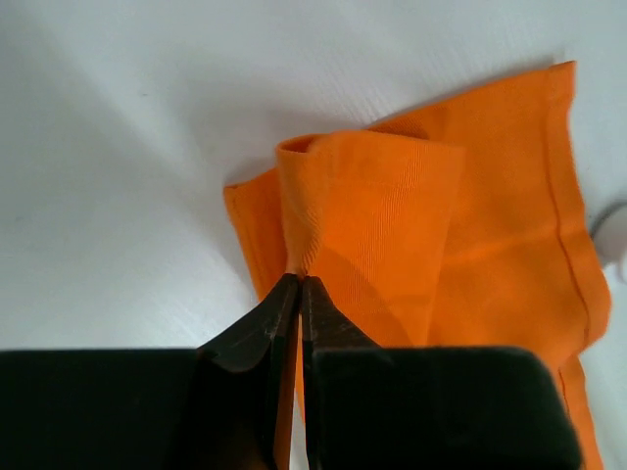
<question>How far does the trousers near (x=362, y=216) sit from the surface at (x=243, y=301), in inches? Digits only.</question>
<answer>3.6</answer>
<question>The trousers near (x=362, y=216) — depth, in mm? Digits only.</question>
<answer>202</answer>
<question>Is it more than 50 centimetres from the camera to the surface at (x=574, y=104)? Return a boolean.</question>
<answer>False</answer>
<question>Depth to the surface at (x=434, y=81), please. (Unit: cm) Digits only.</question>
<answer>22.3</answer>
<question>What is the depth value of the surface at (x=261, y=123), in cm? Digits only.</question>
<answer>20.6</answer>
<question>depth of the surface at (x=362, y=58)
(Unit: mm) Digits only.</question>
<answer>209</answer>
